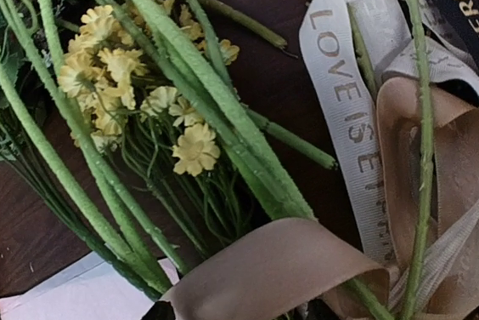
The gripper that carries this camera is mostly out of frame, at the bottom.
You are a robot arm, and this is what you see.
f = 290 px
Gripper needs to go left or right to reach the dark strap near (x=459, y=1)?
right
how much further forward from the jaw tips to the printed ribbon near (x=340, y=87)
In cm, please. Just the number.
4.4
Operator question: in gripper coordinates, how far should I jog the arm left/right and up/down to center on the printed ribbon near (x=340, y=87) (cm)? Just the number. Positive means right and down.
3.9, -7.1
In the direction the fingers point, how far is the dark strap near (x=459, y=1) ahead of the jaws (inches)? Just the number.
1.4
